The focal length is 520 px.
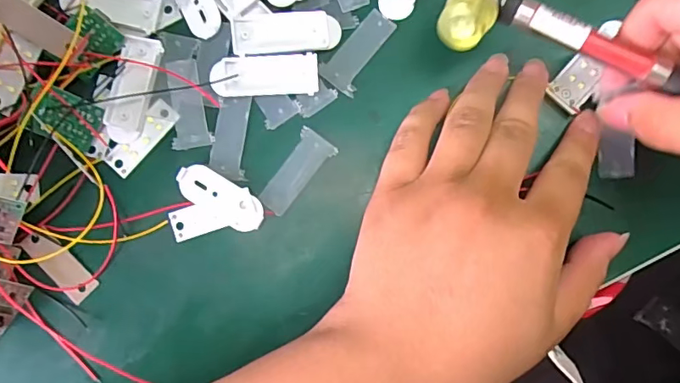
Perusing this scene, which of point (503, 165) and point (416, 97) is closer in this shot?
point (503, 165)

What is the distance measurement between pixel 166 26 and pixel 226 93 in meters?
0.053

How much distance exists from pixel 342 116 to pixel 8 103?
0.167 m

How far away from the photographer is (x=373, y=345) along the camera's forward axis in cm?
21.6

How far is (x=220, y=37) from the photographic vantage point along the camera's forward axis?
0.931ft

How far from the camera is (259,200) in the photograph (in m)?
0.277

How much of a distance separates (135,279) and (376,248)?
134mm

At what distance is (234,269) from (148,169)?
0.072 m

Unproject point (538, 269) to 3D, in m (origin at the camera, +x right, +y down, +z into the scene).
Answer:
(0.082, 0.033, 0.215)

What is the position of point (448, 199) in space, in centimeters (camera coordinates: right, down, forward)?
(4.8, 0.4, 23.0)

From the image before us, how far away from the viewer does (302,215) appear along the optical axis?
0.919 feet

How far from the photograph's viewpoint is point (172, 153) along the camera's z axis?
28.2 centimetres

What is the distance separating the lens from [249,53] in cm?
27.7

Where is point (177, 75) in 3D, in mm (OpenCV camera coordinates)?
(-88, -63, 282)

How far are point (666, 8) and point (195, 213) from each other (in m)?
0.243

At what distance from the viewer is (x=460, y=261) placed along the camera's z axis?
8.57 inches

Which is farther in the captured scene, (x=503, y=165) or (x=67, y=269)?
(x=67, y=269)

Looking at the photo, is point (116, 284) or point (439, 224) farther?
point (116, 284)

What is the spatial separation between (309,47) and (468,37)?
86 millimetres

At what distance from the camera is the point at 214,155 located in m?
0.281

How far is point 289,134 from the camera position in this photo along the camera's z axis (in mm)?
282
